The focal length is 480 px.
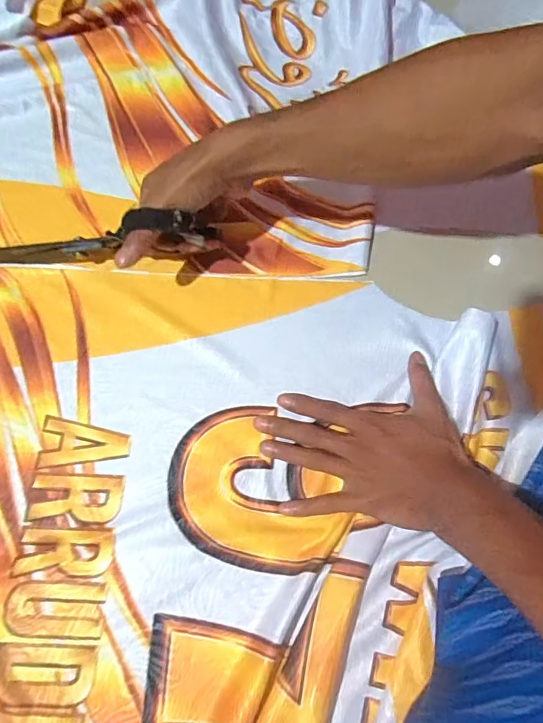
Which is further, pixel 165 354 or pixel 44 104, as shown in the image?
pixel 44 104

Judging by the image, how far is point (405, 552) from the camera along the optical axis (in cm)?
38.6

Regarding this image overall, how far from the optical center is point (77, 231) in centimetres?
50.8

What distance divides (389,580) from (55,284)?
1.338ft

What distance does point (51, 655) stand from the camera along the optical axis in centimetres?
37.5

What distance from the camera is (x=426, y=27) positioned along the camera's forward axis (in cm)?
58.5

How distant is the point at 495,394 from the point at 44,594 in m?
0.413

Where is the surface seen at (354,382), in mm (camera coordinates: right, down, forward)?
(80, 22, 445)

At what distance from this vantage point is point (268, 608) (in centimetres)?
37.9

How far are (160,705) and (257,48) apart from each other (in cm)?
66.6

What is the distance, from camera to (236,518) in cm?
40.3

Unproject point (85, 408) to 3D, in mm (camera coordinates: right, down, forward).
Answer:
(-166, 44, 440)

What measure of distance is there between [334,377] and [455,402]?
112 millimetres

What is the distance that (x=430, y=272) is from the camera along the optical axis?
50.7cm

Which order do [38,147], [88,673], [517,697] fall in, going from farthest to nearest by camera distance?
1. [38,147]
2. [88,673]
3. [517,697]

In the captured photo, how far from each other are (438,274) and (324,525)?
286mm

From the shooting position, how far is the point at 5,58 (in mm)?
560

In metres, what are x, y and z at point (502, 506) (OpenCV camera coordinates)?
(0.164, 0.104, 0.332)

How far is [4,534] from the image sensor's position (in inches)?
15.93

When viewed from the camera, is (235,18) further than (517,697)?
Yes

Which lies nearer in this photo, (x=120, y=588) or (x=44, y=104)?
(x=120, y=588)

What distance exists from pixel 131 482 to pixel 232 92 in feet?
1.414

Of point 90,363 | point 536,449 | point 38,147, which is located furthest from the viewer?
point 38,147
